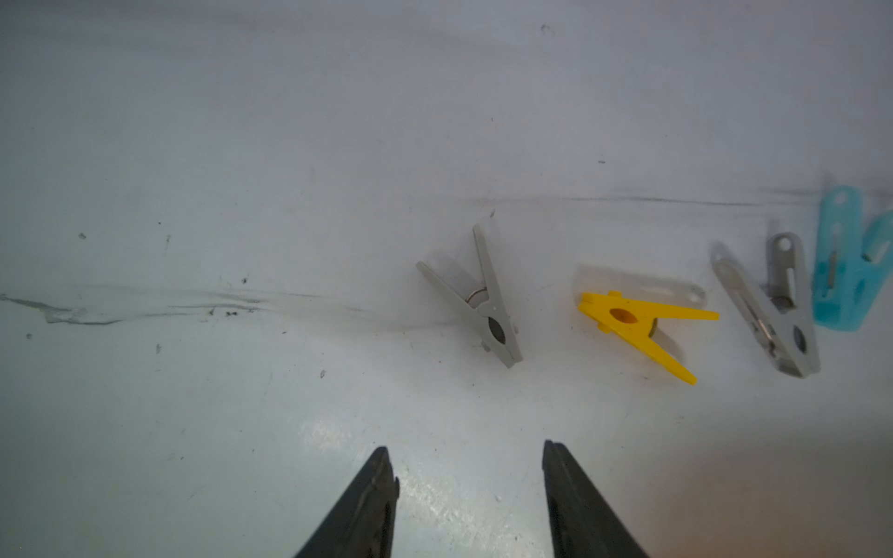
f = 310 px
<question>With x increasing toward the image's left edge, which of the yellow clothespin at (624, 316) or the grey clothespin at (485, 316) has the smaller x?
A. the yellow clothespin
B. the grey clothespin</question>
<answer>A</answer>
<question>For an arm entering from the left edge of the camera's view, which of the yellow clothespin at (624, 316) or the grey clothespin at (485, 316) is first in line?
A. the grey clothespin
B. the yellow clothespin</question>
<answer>A</answer>
